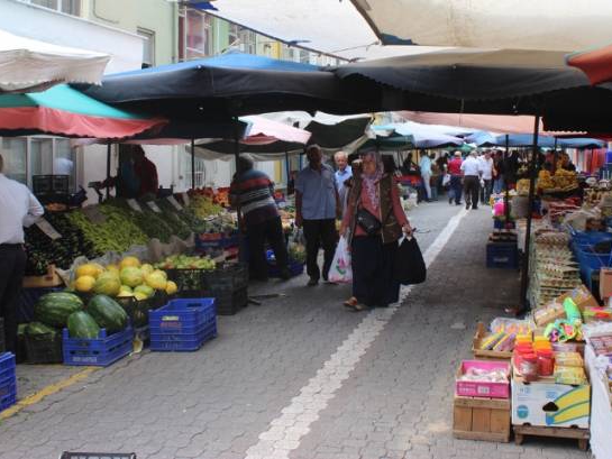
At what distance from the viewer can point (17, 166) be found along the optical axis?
1381 centimetres

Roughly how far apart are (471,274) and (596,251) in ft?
15.1

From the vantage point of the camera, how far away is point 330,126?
1592cm

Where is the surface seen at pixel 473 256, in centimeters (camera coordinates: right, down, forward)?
(304, 49, 1501)

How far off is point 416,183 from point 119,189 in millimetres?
20790

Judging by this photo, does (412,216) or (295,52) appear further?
(295,52)

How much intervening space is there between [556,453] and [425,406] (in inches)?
45.8

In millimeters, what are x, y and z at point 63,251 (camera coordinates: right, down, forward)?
(-2505, 232, 8562)

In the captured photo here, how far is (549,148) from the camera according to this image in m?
40.0

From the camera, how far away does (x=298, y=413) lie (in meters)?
5.91

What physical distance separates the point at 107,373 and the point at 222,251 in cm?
450

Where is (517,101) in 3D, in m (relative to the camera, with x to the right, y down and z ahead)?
(2.56, -1.55, 9.99)

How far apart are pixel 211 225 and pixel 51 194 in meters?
2.34

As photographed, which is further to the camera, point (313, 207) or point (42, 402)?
point (313, 207)

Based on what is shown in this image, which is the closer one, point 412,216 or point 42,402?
point 42,402

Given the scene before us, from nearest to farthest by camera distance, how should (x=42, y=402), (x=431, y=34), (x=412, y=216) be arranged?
1. (x=42, y=402)
2. (x=431, y=34)
3. (x=412, y=216)

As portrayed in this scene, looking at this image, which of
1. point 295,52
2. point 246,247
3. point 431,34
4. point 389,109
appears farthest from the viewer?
point 295,52

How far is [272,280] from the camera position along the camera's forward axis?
1220cm

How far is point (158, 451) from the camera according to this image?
516 cm

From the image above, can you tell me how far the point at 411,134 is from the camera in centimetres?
2102

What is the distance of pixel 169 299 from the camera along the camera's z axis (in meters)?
8.97

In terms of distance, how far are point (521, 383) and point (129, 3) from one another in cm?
1409

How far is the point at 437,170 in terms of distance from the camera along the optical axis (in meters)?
37.8
